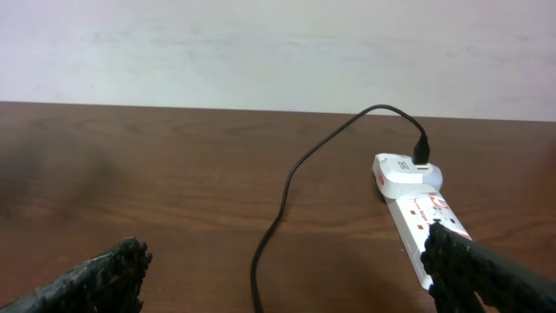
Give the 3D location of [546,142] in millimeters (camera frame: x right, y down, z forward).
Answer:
(498, -24, 515)

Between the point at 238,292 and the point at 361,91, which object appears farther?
the point at 361,91

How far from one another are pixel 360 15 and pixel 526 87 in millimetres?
374

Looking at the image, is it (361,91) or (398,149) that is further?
(361,91)

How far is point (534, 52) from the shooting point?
528 millimetres

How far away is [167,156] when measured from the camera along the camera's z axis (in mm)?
460

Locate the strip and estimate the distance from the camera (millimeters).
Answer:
(420, 209), 317 millimeters

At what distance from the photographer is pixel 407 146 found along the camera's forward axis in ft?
1.616

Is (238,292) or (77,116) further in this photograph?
(77,116)

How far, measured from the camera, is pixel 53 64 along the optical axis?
60.9 cm

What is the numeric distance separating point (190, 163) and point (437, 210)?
0.344 metres

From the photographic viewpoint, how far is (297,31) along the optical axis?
542 mm

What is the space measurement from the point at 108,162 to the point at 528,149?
71.3 centimetres

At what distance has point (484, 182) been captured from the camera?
0.405m

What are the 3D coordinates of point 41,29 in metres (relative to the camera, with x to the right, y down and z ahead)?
(-0.479, -0.258, 0.571)

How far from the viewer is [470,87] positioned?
572mm

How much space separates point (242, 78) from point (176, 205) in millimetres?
335

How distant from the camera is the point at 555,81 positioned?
21.76 inches
